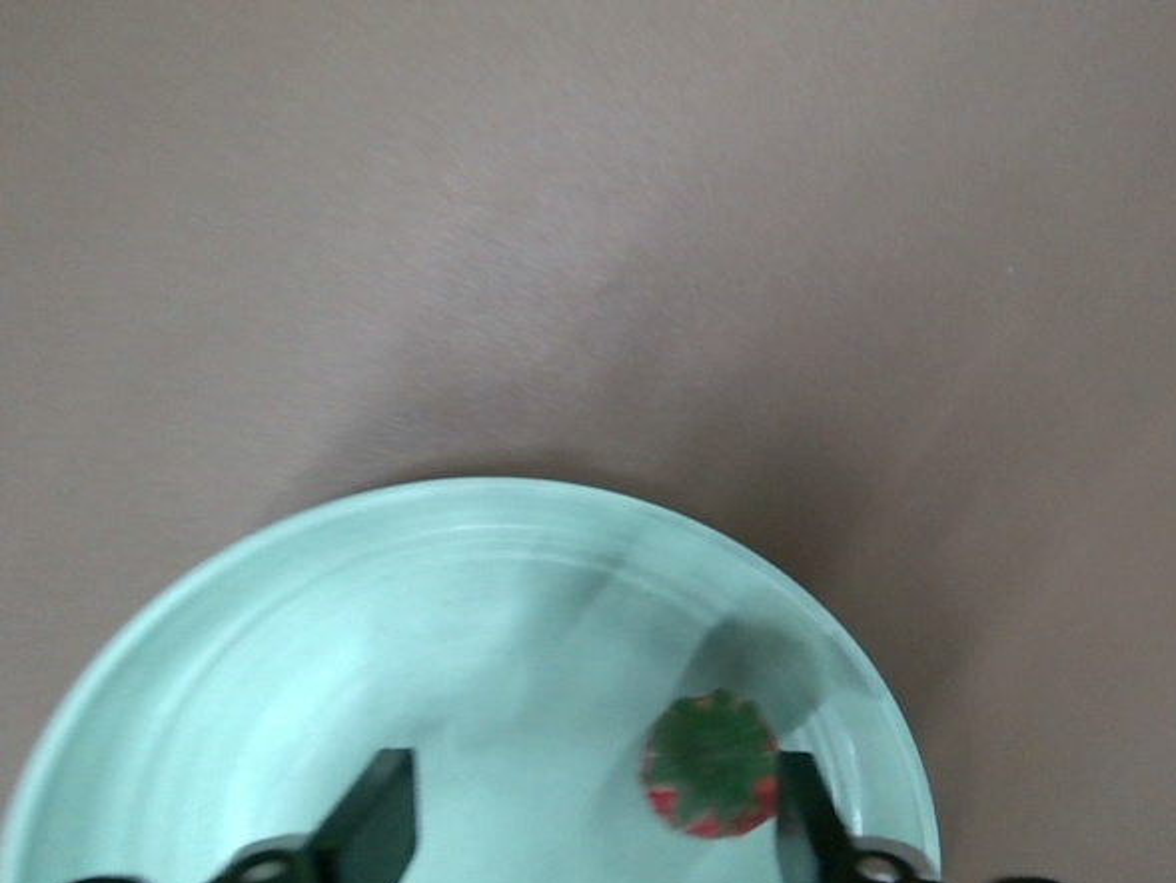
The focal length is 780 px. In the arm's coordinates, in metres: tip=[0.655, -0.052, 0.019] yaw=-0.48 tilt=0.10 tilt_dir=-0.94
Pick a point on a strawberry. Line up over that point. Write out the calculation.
Strawberry: pixel (707, 774)
Where the gripper would land: (594, 741)
Gap right in the picture ≈ 0.025 m
Gap up in the picture ≈ -0.003 m
Picture right, in the arm's axes = (cos(yaw), sin(yaw)) = (cos(-0.48), sin(-0.48)) = (0.887, -0.462)
Picture up, in the arm's axes = (-sin(yaw), cos(yaw)) = (0.462, 0.887)
Move = gap right * picture right + gap up * picture up = 0.025 * (0.887, -0.462) + (-0.003) * (0.462, 0.887) = (0.021, -0.014) m
New position = tip + move = (0.655, -0.052) + (0.021, -0.014) = (0.676, -0.066) m
Distance to move = sqrt(0.021^2 + (-0.014)^2) = 0.025 m
Lined up before the move (within 0.02 m)? 0.025 >= 0.02, so no
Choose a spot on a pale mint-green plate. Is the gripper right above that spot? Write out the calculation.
Pale mint-green plate: pixel (504, 628)
Where the gripper would land: (594, 741)
Gap right in the picture ≈ -0.020 m
Gap up in the picture ≈ 0.028 m
Picture right, in the arm's axes = (cos(yaw), sin(yaw)) = (cos(-0.48), sin(-0.48)) = (0.887, -0.462)
Picture up, in the arm's axes = (-sin(yaw), cos(yaw)) = (0.462, 0.887)
Move = gap right * picture right + gap up * picture up = -0.020 * (0.887, -0.462) + 0.028 * (0.462, 0.887) = (-0.005, 0.034) m
New position = tip + move = (0.655, -0.052) + (-0.005, 0.034) = (0.650, -0.018) m
Distance to move = sqrt((-0.005)^2 + 0.034^2) = 0.034 m
Lined up (within 0.02 m)? 0.034 >= 0.02, so no
